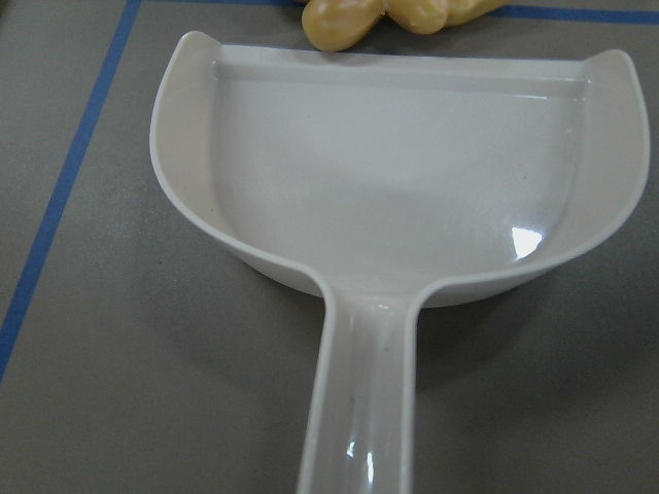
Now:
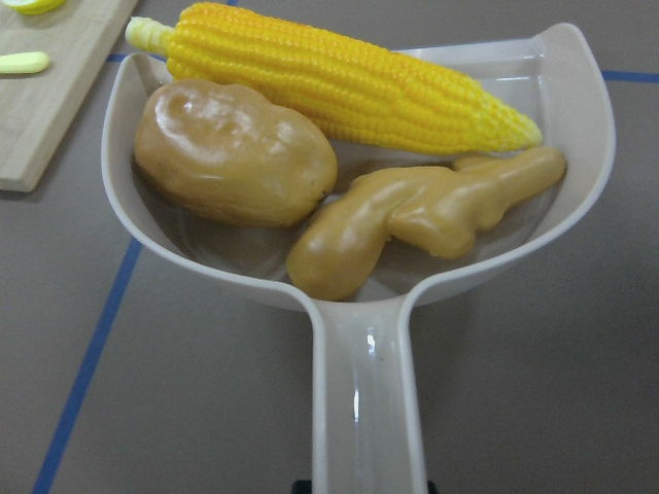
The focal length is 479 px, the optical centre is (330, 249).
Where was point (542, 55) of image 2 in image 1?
moved
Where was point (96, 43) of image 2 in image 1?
out of view
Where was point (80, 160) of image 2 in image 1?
out of view
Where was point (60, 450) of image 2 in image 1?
out of view
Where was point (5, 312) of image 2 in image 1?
out of view
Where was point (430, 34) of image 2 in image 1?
out of view
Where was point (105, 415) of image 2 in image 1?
out of view
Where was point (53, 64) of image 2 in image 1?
out of view
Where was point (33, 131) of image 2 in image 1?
out of view
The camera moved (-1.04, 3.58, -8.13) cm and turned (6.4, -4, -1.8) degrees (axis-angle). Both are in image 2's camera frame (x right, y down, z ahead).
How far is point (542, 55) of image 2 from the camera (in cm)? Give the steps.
Match in image 1: it moved, so can't triangulate
Estimated depth ≈ 26.0 cm
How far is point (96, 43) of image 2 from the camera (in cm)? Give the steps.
Match in image 1: out of view, so can't triangulate
Estimated depth ≈ 42.1 cm
